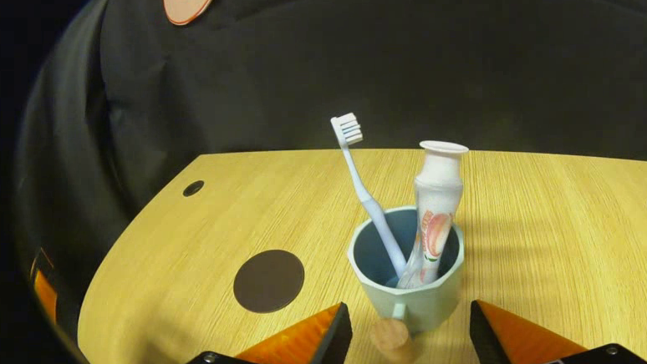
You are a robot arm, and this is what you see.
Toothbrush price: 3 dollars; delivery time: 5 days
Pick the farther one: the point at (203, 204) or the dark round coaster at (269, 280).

The point at (203, 204)

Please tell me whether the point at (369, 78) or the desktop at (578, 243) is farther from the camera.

The point at (369, 78)

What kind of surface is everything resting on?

It is a light, yellowish wood-grain tabletop.

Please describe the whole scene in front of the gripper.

A pale blue-grey cup holding a toothbrush and a tube of toothpaste stands on a light wood tabletop. Dark round spots are visible on the table to the left, and black fabric hangs behind it. Black and orange gripper fingers show at the bottom edge of the view.

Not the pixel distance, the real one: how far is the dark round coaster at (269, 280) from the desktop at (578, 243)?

32.8 cm

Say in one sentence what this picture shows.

A robot gripper's view of a cup with a toothbrush and a toothpaste tube in it, on a wooden table with a black backdrop.

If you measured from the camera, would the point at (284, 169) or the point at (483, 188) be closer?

The point at (483, 188)

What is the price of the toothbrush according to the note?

3 dollars

